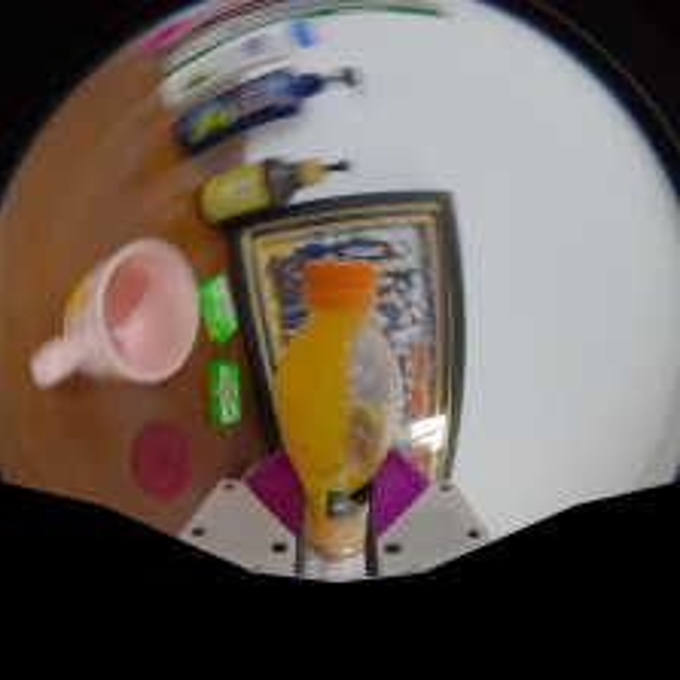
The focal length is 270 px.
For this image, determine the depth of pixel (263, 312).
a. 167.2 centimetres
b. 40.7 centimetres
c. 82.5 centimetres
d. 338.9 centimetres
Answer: b
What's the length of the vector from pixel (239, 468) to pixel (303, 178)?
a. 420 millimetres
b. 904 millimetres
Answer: a
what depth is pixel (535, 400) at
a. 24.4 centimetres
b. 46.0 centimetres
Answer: b
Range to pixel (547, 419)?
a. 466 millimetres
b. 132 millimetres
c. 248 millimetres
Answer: a
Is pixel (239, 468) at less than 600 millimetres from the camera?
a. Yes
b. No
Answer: a
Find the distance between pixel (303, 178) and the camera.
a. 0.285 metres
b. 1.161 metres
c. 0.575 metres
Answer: a
